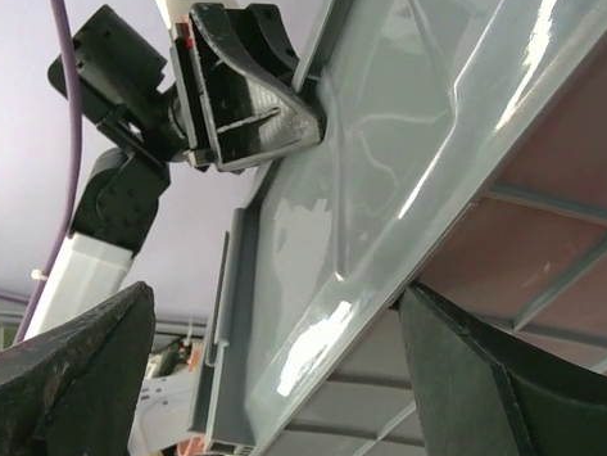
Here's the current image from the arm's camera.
What's the range from the camera to the point at x=504, y=353? 3.6 in
Depth estimate for the point at x=119, y=262, please. 16.0 in
Find the distance between the point at x=315, y=183 and the camera. 10.2 in
